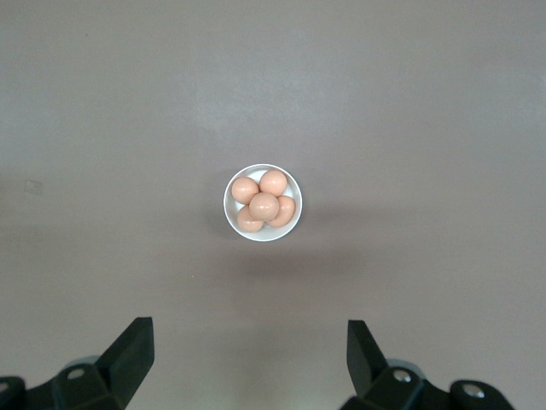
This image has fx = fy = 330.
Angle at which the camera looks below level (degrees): 80°
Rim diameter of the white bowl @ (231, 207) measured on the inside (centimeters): 11 centimetres
